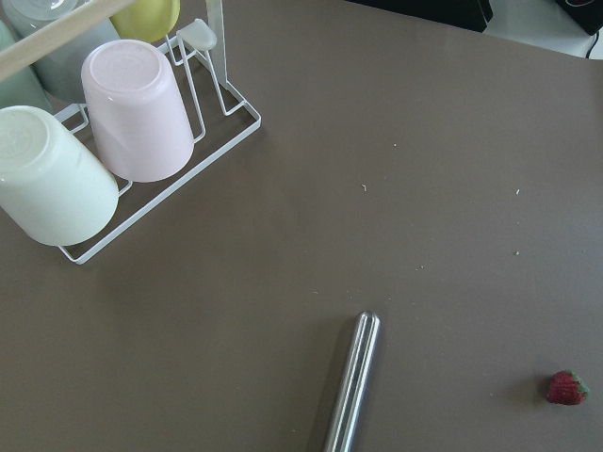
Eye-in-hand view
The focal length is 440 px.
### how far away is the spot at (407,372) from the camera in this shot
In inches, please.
16in

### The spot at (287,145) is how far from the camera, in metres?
0.46m

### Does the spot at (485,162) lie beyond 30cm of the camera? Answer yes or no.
yes

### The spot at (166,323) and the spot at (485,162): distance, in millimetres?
379mm

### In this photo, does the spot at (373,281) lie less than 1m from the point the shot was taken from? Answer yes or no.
yes

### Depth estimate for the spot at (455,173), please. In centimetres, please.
48cm

